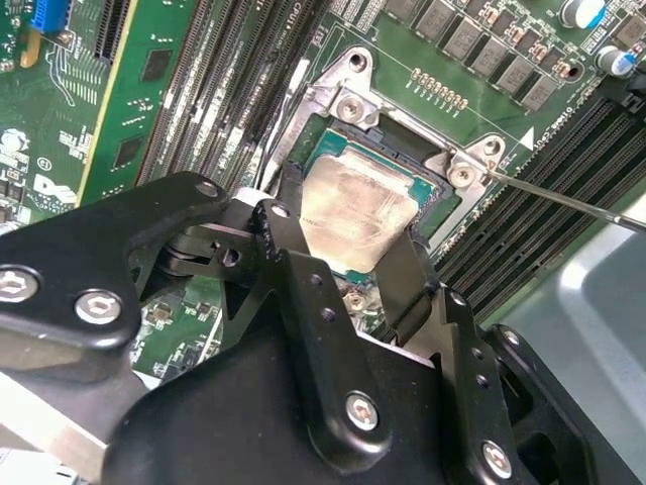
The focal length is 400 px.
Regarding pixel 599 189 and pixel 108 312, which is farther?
pixel 599 189

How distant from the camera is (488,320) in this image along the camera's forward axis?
185mm

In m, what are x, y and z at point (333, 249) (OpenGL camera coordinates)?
(0.005, -0.003, -0.152)

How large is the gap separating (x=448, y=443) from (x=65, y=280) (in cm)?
7.0

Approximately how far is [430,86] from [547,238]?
0.081 metres

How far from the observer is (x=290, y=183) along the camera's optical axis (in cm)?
13.0

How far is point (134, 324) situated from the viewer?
61 millimetres

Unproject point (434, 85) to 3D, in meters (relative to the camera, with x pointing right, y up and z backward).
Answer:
(0.037, 0.050, -0.129)

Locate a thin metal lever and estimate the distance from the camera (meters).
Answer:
(564, 199), 0.148 meters

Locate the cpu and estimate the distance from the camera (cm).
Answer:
(357, 201), 14.2 cm

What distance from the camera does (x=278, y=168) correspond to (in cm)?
14.6

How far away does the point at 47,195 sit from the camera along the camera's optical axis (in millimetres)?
155

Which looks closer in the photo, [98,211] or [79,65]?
[98,211]

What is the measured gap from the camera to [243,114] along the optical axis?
0.442ft

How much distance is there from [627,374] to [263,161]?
0.143 metres

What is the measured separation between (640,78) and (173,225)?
0.138m

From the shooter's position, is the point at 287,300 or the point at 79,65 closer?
the point at 287,300

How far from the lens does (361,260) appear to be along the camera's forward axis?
15.4 cm

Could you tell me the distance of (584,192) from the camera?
14.8 cm
